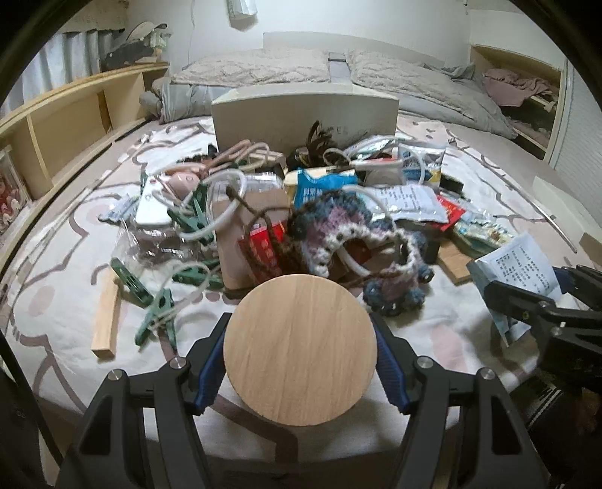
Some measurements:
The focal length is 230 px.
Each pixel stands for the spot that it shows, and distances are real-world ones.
[request] Judging from the image, how far is pixel (252, 246) from pixel (225, 138)?
[reply] Approximately 26.2 cm.
[request] I want to know how far pixel (225, 138) is from the camera.
[reply] Approximately 31.6 cm.
[request] how much further is pixel (292, 260) than pixel (408, 368) from the cam
[reply] Approximately 7.3 cm.
